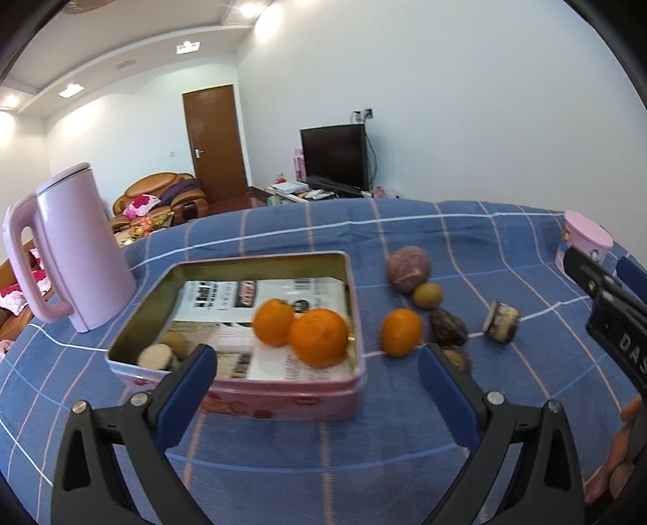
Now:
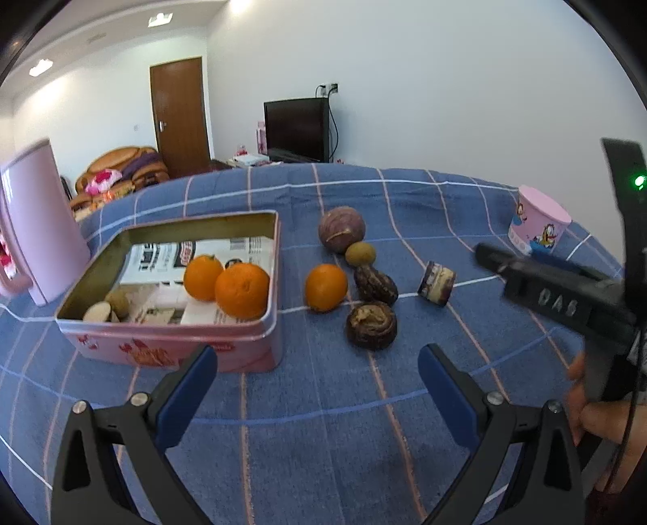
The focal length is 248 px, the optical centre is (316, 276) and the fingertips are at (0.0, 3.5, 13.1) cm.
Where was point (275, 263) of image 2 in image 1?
[356, 311]
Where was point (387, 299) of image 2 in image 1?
[459, 341]
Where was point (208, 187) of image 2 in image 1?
[265, 222]
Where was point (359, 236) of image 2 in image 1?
[426, 277]
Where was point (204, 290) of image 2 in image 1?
[276, 336]
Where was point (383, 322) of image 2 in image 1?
[460, 367]
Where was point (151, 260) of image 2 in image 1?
[208, 297]
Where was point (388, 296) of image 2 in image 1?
[460, 338]
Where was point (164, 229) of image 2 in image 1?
[222, 267]
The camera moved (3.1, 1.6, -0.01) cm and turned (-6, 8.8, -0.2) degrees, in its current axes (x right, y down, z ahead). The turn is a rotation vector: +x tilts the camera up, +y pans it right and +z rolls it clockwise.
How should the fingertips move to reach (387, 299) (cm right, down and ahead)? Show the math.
Same point in image 1: (459, 341)
Lens distortion: too large to triangulate
Estimated depth ≈ 19.0 cm
Right of the camera ≈ 5.6 cm
Down from the camera ≈ 1.8 cm
Offset = (right, down, depth) − fingertips = (5.6, 1.8, 19.0) − (0.0, 3.5, 13.1) = (5.6, -1.7, 5.9) cm
If I closed now, would that point be between the fingertips? no
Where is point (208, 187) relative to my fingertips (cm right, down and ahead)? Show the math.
Same point in image 1: (265, 222)
Lens distortion: too large to triangulate
Estimated depth ≈ 29.5 cm
Right of the camera ≈ -14.6 cm
Down from the camera ≈ -12.0 cm
Offset = (right, down, depth) − fingertips = (-14.6, -12.0, 29.5) − (0.0, 3.5, 13.1) = (-14.6, -15.5, 16.4) cm
If I closed now, would that point be between the fingertips? no
